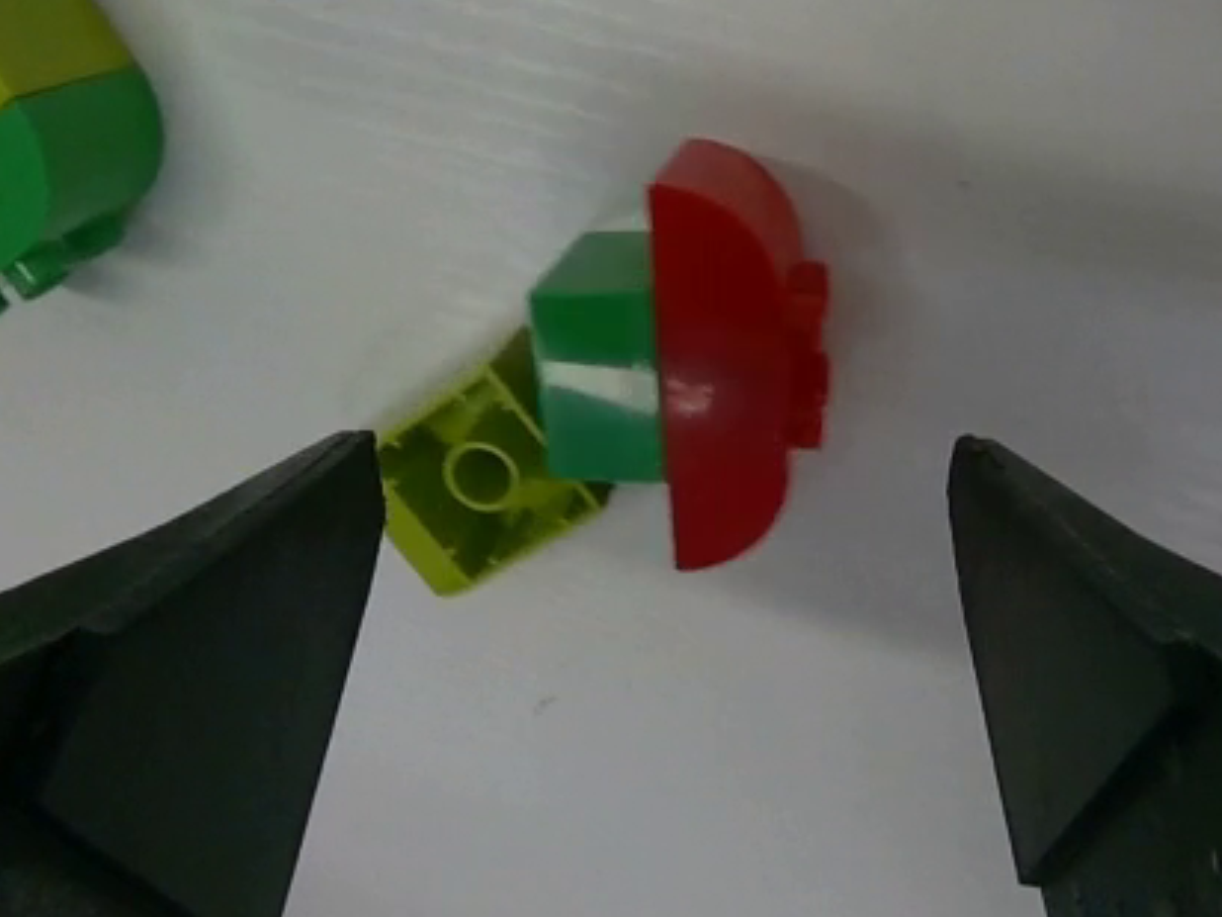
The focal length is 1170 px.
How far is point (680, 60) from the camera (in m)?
0.19
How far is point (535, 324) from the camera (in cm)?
17.4
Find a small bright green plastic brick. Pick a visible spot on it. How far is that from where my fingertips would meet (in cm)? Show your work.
Where the fingertips would meet: pixel (659, 465), depth ~ 14.9 cm
Small bright green plastic brick: pixel (473, 494), depth ~ 20.0 cm
Ahead = object depth - fingertip depth = 20.0 - 14.9 = 5.1 cm
Right of the fingertips ~ -3.4 cm
Down from the fingertips ~ 1.2 cm
Total distance = sqrt(ahead**2 + right**2 + down**2) = sqrt(5.1**2 + (-3.4)**2 + 1.2**2) = 6.2 cm
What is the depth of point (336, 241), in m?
0.21
